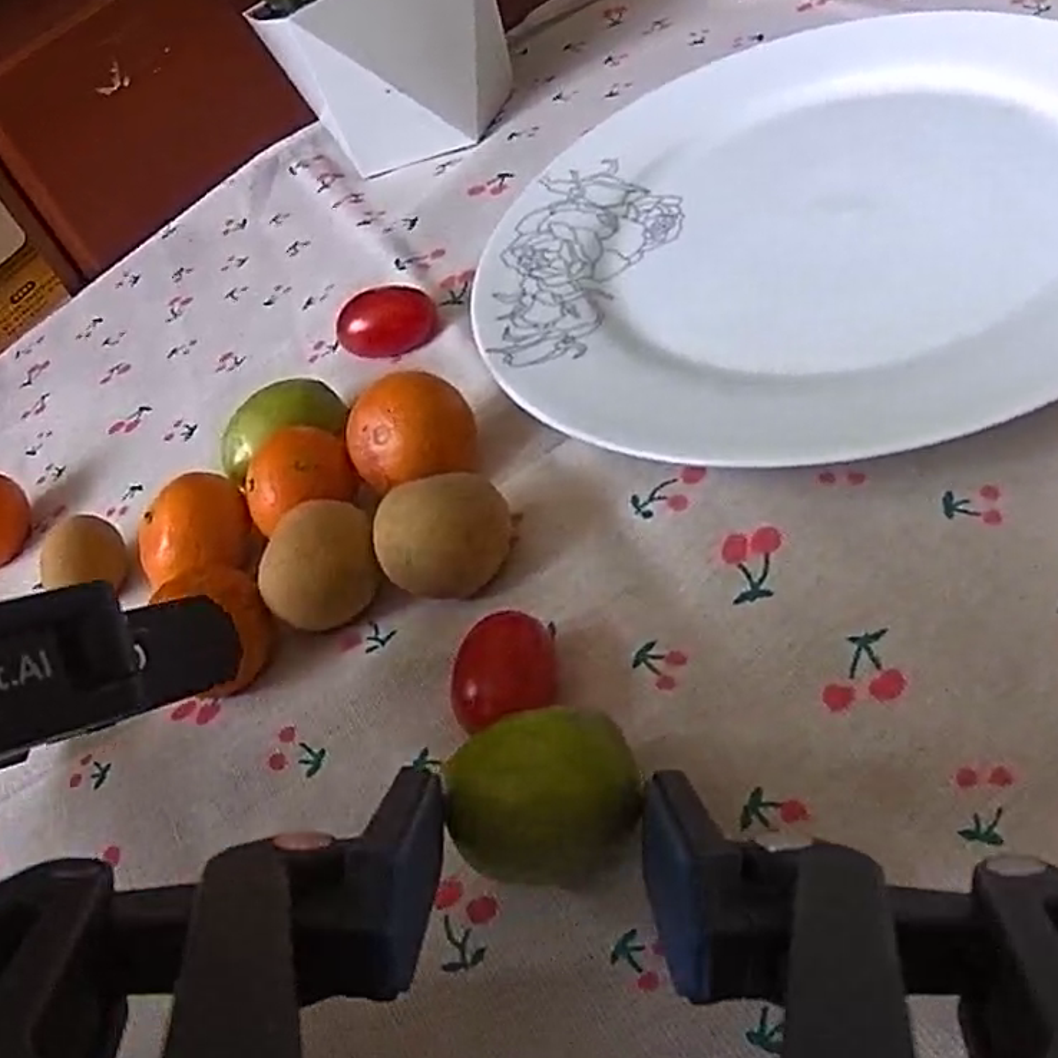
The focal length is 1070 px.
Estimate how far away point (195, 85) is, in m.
0.43
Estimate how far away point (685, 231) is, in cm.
28.5
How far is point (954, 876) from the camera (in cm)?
14.8
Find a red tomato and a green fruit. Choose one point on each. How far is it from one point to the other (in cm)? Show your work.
Red tomato: pixel (505, 671), depth ≈ 19.4 cm
Green fruit: pixel (545, 793), depth ≈ 14.0 cm
Difference in the image plane ≈ 1.2 cm
Depth difference = 19.4 − 14.0 = 5.4 cm
Total distance = √(difference in the image plane² + depth difference²) = √(1.2² + 5.4²) = 5.5 cm
